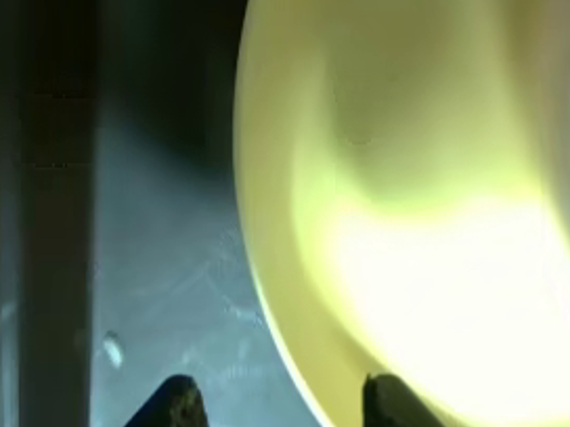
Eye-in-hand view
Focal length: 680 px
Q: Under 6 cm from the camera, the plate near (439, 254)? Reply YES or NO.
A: NO
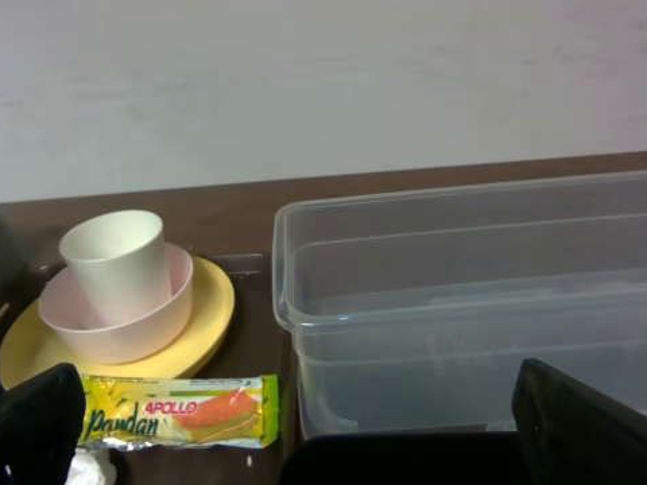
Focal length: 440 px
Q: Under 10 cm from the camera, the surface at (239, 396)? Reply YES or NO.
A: NO
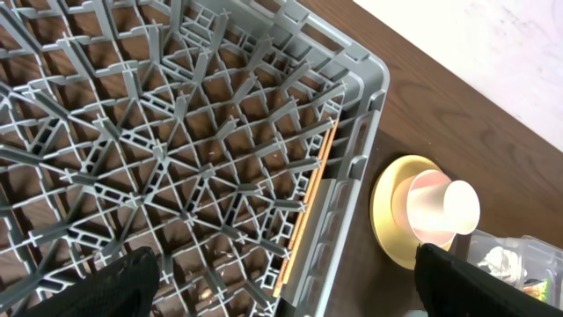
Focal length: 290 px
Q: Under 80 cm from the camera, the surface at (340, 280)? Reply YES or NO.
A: YES
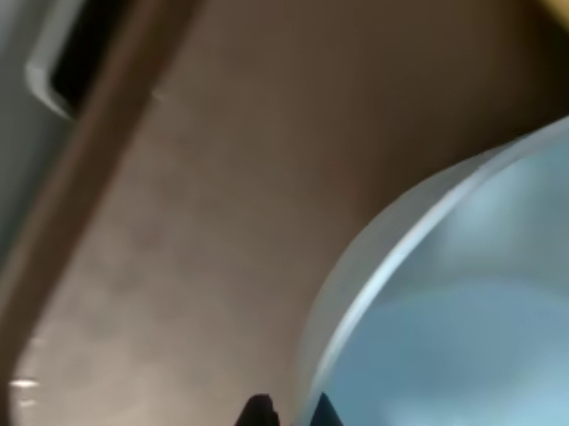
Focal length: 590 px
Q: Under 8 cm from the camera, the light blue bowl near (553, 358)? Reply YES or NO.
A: NO
